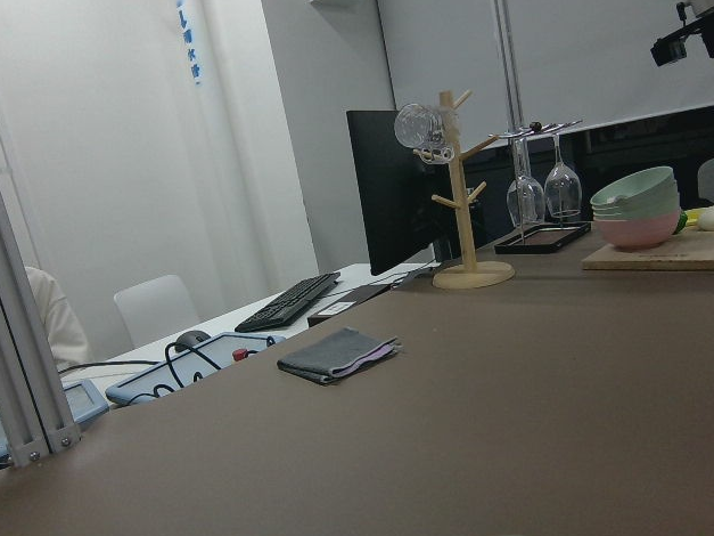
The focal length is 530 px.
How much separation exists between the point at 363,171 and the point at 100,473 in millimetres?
672

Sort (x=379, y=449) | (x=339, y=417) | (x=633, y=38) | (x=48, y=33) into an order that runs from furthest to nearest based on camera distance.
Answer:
(x=48, y=33)
(x=633, y=38)
(x=339, y=417)
(x=379, y=449)

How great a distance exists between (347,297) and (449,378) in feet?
2.012

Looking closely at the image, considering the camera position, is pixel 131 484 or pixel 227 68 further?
pixel 227 68

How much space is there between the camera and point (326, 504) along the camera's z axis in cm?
40.0

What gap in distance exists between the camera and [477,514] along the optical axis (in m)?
0.356

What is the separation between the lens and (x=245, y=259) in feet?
9.109

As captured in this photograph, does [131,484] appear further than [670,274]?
No

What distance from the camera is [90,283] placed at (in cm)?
240.0

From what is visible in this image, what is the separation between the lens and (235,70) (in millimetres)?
2532

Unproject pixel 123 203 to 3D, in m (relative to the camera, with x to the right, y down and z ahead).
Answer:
(-1.097, -0.302, 2.496)

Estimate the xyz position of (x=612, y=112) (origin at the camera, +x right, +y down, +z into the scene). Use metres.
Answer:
(1.054, -0.643, 2.188)

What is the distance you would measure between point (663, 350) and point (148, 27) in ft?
8.864

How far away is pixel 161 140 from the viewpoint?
2.615 meters

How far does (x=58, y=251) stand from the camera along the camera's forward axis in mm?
2304

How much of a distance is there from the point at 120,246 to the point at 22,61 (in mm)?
858

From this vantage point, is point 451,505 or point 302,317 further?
point 302,317

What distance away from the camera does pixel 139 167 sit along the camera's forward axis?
2.543 meters

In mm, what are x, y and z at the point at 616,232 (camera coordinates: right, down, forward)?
(429, -59, 874)

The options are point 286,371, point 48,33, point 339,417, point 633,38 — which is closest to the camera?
point 339,417

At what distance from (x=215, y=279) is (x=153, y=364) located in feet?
5.673

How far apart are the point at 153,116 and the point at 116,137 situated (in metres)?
0.213

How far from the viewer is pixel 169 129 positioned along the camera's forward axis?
103.94 inches
